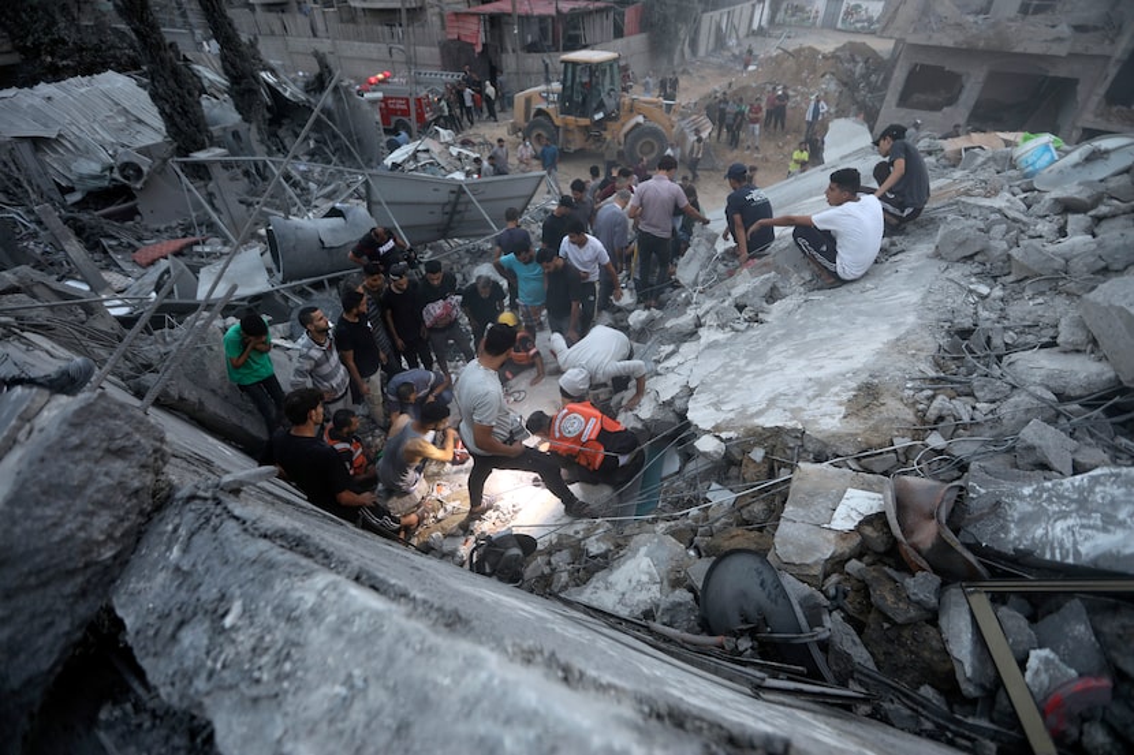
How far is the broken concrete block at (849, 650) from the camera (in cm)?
190.6
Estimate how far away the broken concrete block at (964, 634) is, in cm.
177.2
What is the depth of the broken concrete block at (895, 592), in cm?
200.0
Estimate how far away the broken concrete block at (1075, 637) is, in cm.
166.0
